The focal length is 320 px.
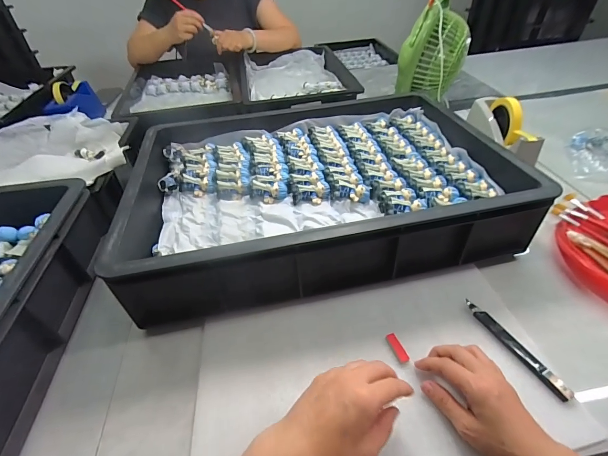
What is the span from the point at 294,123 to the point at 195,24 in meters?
0.544

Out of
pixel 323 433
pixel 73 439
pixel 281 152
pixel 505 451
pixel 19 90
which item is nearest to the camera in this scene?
pixel 323 433

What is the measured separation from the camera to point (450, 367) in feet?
1.103

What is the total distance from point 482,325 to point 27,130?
969 millimetres

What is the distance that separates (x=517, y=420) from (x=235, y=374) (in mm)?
290

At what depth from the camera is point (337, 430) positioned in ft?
0.800

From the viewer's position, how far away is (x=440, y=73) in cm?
78.4

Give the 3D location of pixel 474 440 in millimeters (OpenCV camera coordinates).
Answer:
(162, 203, 302)

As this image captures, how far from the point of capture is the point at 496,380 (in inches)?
12.41

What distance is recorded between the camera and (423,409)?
1.130 feet

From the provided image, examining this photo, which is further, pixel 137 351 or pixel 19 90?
pixel 19 90

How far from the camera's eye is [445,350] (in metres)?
0.359

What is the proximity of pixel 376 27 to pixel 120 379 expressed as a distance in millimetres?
1733

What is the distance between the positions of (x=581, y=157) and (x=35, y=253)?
0.984m

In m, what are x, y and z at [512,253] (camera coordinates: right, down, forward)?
(0.332, 0.040, 0.505)

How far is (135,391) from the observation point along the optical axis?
0.376 m

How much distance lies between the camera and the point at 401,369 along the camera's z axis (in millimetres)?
378

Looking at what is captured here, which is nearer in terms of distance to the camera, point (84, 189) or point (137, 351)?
point (137, 351)

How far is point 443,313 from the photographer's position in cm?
43.0

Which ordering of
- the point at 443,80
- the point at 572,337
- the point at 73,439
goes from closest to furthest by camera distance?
the point at 73,439, the point at 572,337, the point at 443,80

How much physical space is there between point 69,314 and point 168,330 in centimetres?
14.5

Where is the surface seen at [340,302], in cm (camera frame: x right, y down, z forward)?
(5.2, 10.7, 45.6)
